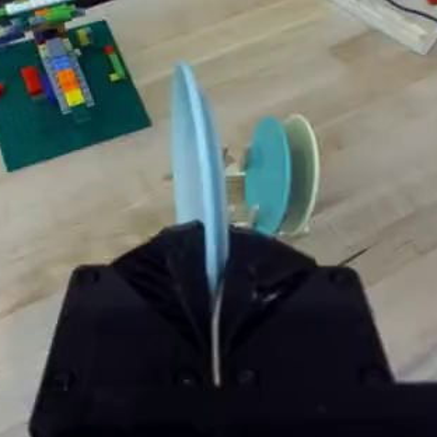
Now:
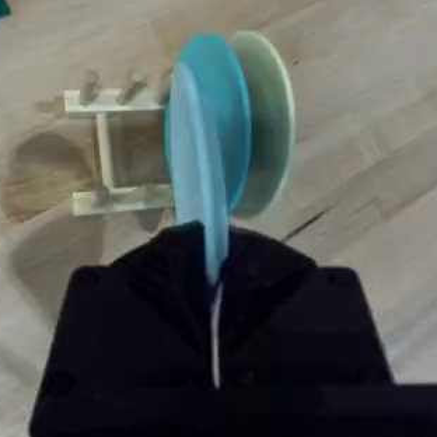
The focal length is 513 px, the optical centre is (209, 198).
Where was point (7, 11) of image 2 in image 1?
[150, 124]
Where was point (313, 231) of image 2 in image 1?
[358, 263]
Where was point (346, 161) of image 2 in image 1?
[383, 213]
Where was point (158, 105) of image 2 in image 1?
[241, 172]
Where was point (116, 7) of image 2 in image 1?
[215, 119]
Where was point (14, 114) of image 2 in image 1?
[151, 181]
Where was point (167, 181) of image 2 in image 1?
[248, 223]
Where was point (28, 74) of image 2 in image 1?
[161, 159]
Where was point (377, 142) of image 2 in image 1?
[408, 200]
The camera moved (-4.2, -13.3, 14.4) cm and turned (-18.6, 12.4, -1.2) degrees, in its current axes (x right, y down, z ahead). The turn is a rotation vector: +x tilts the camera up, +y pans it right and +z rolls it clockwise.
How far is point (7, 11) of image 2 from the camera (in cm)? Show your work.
In image 1: (150, 124)
Lens distortion: small
Corrected for the turn = (150, 124) rotated by (18.6, -12.4, 1.2) degrees = (22, -74)
Shift in y = -74 - 11 = -85 px
Pixels from centre = -74 - 198 = -272 px
Depth = (focal length * move down - pixels from centre * move ahead) / shift = (513 * (-13.3) - (-272) * 14.4) / (-85) = (-6822.9 - (-3916.8)) / (-85) = -2906.1 / (-85) = 34.2 cm
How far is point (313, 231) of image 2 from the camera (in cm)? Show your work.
In image 1: (358, 263)
Lens distortion: small
Corrected for the turn = (358, 263) rotated by (18.6, -12.4, 1.2) degrees = (244, 97)
Shift in y = 97 - 231 = -134 px
Pixels from centre = 97 - 198 = -101 px
Depth = (focal length * move down - pixels from centre * move ahead) / shift = (513 * (-13.3) - (-101) * 14.4) / (-134) = (-6822.9 - (-1454.4)) / (-134) = -5368.5 / (-134) = 40.1 cm
